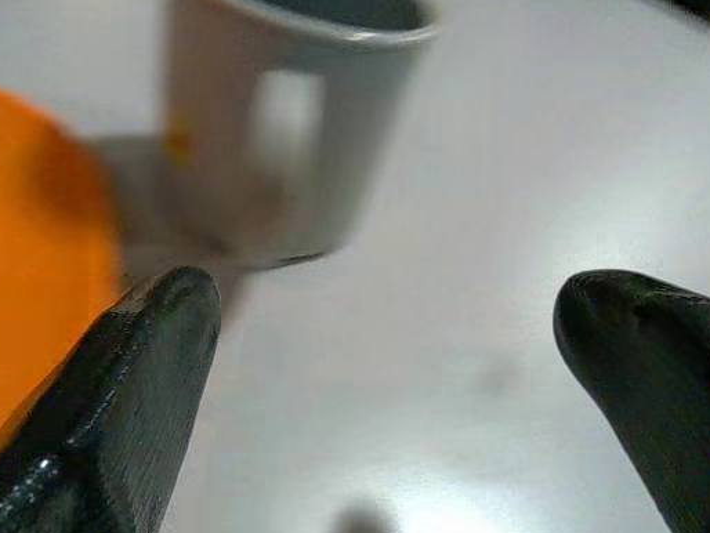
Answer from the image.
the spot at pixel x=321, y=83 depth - 13.9 cm
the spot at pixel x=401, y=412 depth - 15.8 cm
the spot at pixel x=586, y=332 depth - 9.7 cm
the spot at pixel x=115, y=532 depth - 6.6 cm
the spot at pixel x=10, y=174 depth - 17.2 cm
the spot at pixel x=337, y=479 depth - 13.9 cm
